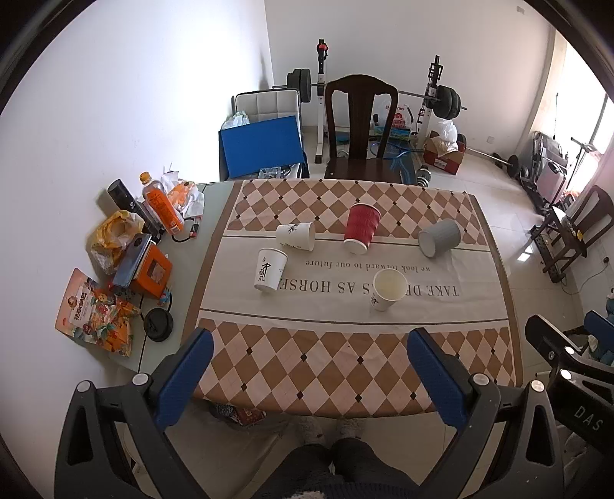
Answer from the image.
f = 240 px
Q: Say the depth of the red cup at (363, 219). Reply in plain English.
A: 57.3 cm from the camera.
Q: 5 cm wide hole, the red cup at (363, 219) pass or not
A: No.
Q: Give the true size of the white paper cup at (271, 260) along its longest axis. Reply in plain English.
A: Looks like 9.7 cm.
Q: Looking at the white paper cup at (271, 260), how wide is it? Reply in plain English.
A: Maybe 6.1 cm.
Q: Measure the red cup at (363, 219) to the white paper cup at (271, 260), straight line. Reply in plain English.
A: Somewhere around 24.7 cm.
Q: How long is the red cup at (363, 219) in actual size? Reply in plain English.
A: Somewhere around 13.0 cm.
